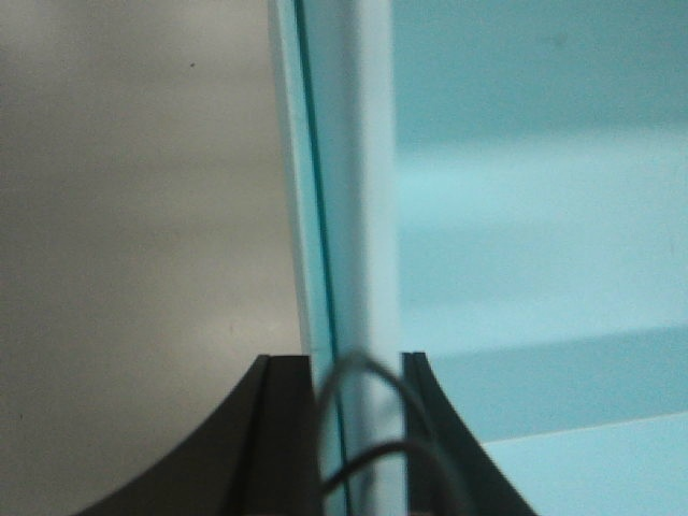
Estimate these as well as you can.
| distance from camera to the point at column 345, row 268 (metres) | 0.09 |
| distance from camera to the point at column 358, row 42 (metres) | 0.07 |
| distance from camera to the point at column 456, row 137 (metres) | 0.21 |
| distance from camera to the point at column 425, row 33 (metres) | 0.20 |
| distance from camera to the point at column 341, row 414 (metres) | 0.09 |
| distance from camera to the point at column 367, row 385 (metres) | 0.09 |
